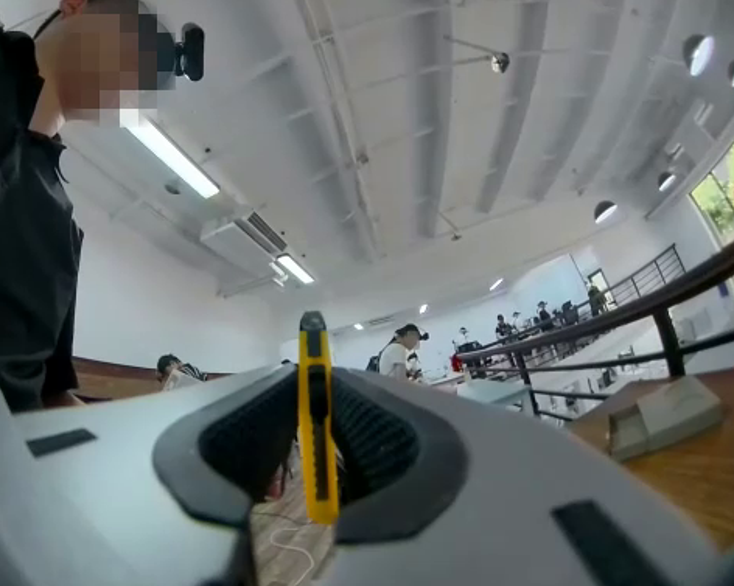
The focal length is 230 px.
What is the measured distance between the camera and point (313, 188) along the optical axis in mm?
2975

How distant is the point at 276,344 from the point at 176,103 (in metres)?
5.002

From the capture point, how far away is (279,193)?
2834 mm

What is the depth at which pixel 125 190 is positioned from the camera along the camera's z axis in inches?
66.17

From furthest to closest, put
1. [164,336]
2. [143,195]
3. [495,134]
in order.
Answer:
1. [495,134]
2. [164,336]
3. [143,195]

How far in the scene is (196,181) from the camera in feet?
5.395

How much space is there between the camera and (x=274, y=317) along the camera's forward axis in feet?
17.898

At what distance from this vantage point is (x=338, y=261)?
200.85 inches

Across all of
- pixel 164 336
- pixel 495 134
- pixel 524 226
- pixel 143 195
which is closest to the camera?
pixel 143 195

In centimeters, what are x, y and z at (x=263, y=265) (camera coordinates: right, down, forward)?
(-152.3, -39.3, 324.2)

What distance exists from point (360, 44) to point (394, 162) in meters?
1.699

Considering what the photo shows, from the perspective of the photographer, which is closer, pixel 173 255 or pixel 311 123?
pixel 311 123

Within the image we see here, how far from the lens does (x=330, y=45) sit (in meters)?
1.360

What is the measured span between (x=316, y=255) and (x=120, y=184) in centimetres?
350.5

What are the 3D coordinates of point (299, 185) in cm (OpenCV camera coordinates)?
(-88.2, -143.6, 284.7)

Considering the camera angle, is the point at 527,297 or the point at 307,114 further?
the point at 527,297

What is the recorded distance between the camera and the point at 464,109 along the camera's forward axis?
2.556 m

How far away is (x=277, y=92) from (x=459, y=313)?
5522 mm

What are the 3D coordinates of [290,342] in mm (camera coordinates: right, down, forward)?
(-1771, 1206, 5343)

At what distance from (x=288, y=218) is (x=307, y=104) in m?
1.799

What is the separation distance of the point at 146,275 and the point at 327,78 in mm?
3333

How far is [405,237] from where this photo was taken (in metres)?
5.072

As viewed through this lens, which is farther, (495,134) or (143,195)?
(495,134)
